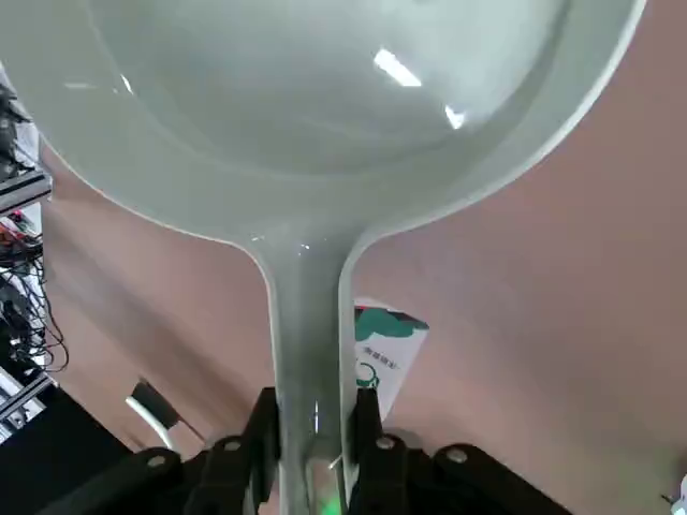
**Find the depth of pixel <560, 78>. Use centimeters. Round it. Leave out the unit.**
14

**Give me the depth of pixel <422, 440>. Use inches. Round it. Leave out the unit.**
25

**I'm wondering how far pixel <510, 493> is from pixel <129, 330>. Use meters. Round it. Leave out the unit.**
1.03

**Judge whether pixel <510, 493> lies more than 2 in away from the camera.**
yes

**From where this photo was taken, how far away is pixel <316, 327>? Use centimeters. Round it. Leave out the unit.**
14

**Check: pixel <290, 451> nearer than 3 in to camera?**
no

